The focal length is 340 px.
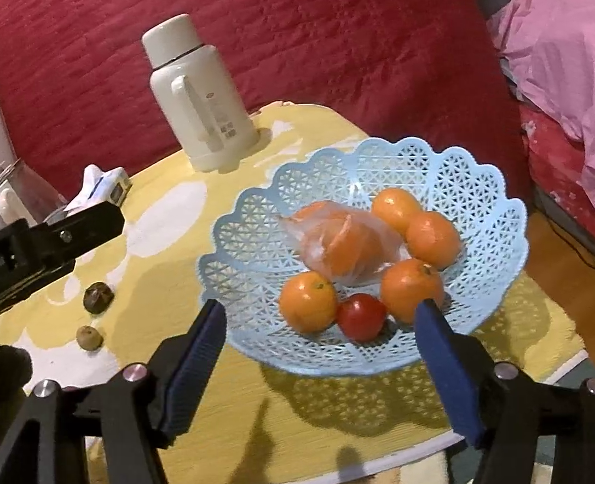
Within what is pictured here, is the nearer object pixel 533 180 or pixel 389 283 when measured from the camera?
pixel 389 283

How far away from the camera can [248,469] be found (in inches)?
6.37

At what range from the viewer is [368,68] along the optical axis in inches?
35.58

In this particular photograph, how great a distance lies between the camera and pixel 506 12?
908 millimetres

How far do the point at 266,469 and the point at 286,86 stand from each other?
964 mm

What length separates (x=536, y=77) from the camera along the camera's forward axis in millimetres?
825

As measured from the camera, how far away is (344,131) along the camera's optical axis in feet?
1.506

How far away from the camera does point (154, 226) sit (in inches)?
17.14

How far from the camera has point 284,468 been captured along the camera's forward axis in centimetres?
15.6

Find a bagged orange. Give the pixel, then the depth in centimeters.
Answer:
[348,244], 19.9 centimeters

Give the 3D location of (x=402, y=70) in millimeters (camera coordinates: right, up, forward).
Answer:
(318, 523, 904)

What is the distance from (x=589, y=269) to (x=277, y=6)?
1301 millimetres

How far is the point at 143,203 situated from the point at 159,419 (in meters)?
0.513

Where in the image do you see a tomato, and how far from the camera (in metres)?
[360, 317], 0.190 metres

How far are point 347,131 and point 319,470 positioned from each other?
0.419m

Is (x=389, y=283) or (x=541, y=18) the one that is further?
(x=541, y=18)

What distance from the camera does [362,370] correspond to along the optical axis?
0.137 meters

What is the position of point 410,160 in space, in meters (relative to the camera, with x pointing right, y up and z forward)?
(0.095, 0.068, 0.267)

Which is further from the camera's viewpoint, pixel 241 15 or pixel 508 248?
pixel 241 15
